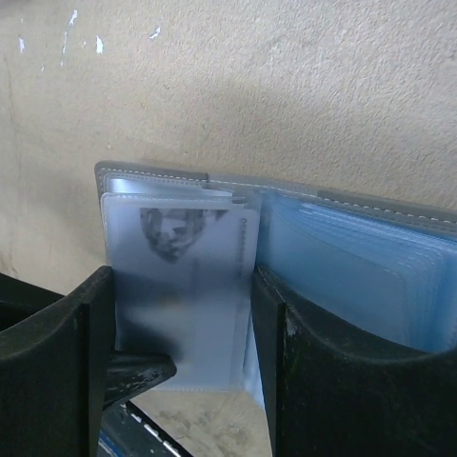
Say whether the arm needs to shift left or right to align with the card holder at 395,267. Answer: Hmm, right.
